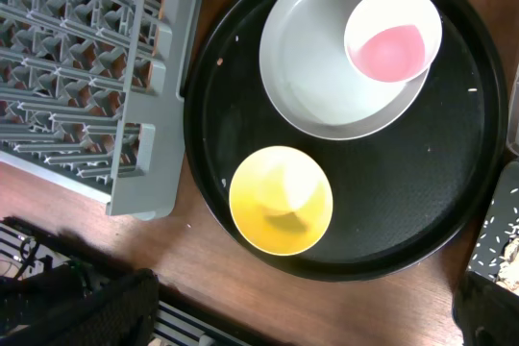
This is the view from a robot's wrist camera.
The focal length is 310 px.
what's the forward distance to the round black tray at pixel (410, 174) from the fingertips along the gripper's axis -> Approximately 24.4 centimetres.
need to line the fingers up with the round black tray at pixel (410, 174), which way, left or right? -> Right.
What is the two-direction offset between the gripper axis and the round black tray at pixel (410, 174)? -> Right by 11.6 centimetres; down by 7.5 centimetres.
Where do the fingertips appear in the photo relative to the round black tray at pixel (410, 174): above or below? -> Below.
